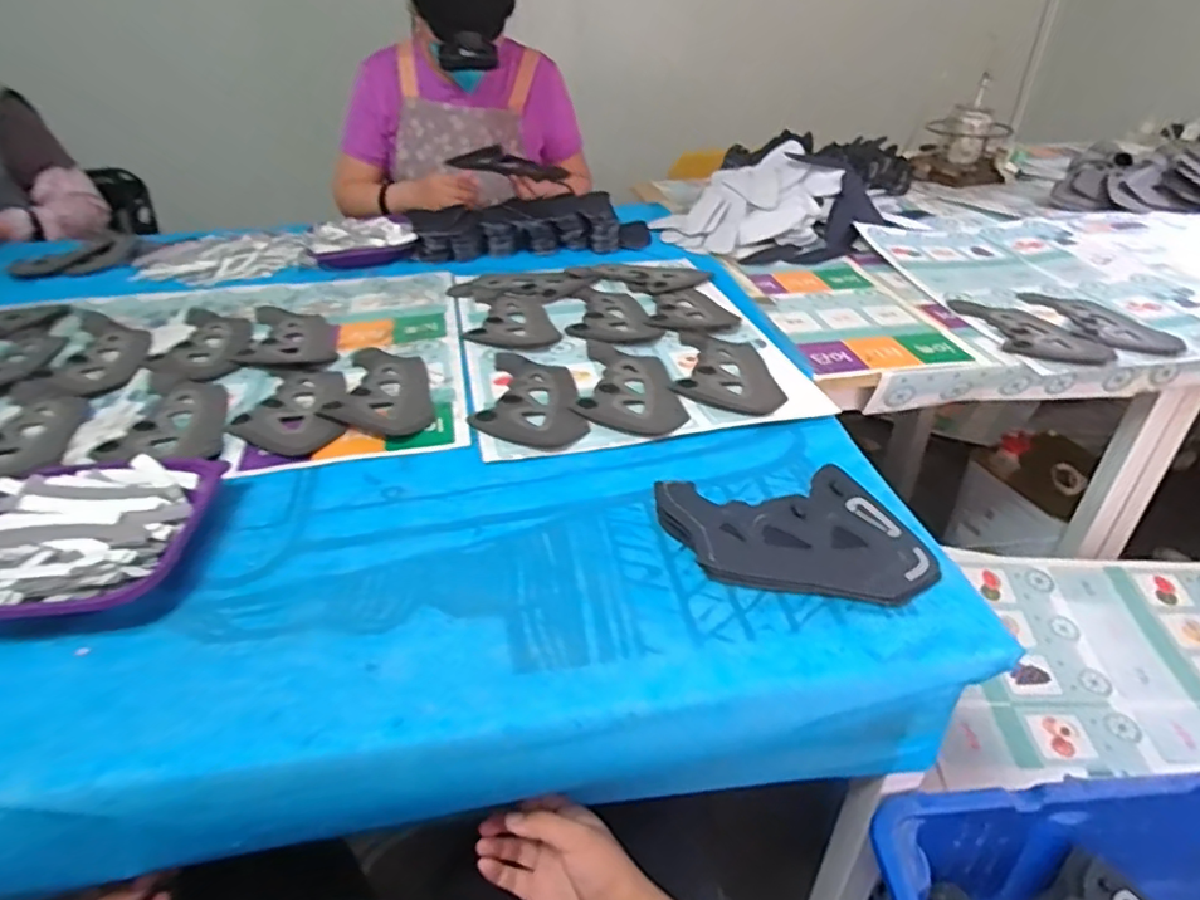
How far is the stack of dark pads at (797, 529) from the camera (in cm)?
58.4
